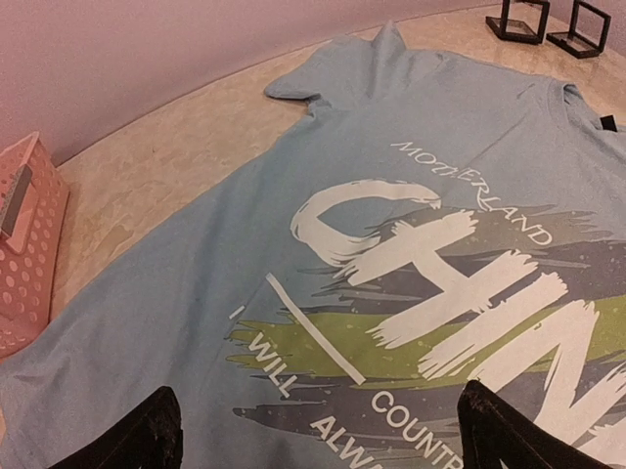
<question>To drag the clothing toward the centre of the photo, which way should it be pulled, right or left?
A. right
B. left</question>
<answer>B</answer>
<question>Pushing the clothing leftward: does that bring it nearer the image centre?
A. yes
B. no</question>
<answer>A</answer>
